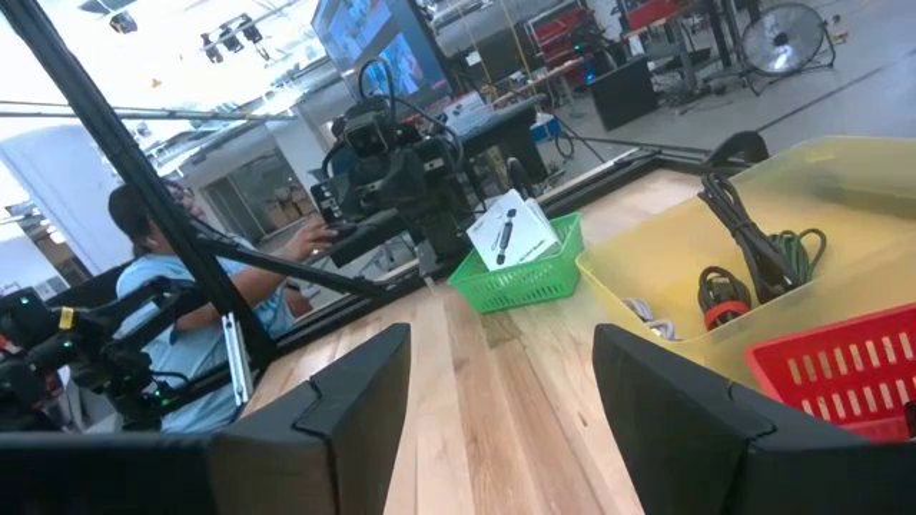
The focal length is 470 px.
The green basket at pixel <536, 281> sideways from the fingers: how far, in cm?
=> 7 cm to the right
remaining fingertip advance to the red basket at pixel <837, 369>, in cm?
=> 12 cm
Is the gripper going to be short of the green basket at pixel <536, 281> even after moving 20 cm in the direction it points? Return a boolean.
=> true
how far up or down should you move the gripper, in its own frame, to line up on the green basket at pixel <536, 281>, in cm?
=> 15 cm down
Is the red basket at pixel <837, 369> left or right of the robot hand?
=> right
